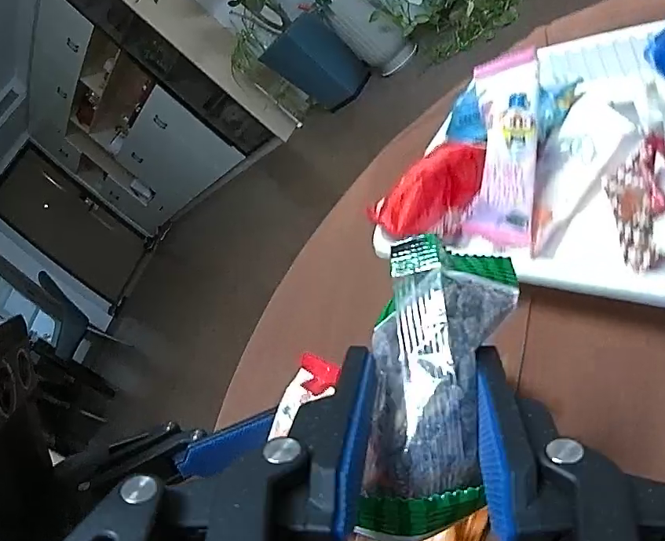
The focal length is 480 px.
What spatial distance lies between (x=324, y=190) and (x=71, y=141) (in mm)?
3378

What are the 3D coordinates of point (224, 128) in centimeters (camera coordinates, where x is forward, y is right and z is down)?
(303.2, -74.0, -91.9)

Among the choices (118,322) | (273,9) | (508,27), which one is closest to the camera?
(508,27)

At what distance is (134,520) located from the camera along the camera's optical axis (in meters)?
0.06

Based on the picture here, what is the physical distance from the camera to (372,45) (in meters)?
1.98

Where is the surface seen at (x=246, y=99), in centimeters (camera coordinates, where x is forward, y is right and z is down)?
(268.9, -53.3, -99.4)

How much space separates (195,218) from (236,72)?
4.469 ft

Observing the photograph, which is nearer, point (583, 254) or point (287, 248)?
point (583, 254)

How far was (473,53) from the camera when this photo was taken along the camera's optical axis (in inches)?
62.44

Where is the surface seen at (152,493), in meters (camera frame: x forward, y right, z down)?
(0.070, -0.031, 0.037)

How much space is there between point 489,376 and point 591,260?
0.412 ft

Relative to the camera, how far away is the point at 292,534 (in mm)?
69

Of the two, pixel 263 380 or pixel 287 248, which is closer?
pixel 263 380

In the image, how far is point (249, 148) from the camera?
312.1cm

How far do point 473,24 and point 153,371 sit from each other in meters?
2.32

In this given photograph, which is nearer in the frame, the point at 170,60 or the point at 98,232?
the point at 170,60

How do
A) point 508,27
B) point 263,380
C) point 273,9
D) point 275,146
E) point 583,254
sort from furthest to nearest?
point 275,146
point 273,9
point 508,27
point 263,380
point 583,254

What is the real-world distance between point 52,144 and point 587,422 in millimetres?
5194

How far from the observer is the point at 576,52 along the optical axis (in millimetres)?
263

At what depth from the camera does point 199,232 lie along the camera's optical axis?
3301 mm

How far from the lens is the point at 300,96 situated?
265.6cm

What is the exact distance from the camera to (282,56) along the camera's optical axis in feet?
7.15

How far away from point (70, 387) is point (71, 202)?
2.25 metres
